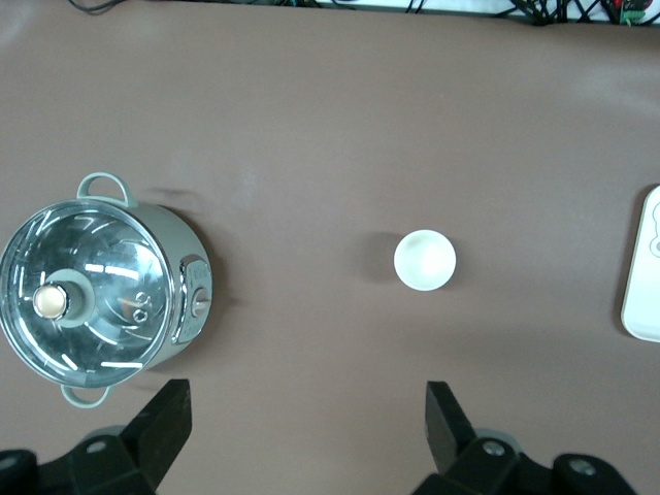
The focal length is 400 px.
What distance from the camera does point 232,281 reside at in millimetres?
623

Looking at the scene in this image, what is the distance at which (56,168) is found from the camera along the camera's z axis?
64.6 centimetres

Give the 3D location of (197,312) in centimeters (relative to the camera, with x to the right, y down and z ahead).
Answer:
(-18.4, 8.3, 54.1)

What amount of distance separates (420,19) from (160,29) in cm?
39.9

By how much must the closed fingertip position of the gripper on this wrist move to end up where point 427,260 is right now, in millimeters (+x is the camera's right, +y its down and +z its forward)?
(134, -51, 360)

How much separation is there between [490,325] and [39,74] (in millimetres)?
811

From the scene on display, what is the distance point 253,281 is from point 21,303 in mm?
307

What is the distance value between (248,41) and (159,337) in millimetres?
450

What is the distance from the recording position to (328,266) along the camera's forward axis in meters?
0.607

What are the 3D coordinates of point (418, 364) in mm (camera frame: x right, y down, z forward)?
(127, 169, 598)

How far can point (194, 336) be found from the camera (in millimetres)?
571

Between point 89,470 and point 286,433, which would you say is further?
point 286,433

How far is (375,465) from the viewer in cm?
61.1

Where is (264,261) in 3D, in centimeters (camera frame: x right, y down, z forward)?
(-10.6, 1.5, 61.7)

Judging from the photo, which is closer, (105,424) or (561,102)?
(561,102)

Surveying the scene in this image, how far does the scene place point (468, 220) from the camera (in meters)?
0.582

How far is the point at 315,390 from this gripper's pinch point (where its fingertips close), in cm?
47.7

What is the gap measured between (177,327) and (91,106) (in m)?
0.398

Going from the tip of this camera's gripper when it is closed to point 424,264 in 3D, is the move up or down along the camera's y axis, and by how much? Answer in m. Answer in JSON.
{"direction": "up", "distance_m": 0.046}

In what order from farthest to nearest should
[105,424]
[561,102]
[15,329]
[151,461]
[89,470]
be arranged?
1. [105,424]
2. [561,102]
3. [15,329]
4. [151,461]
5. [89,470]

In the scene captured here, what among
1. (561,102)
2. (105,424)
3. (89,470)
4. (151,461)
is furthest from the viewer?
(105,424)

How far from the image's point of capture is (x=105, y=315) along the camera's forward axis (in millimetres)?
573

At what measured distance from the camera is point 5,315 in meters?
0.521

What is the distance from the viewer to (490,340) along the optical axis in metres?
0.585

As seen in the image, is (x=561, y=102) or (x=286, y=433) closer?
(x=561, y=102)

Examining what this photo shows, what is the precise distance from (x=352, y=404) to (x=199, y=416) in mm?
247

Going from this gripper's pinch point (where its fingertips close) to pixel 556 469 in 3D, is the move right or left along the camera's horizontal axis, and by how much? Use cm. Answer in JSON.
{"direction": "right", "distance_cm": 6.6}
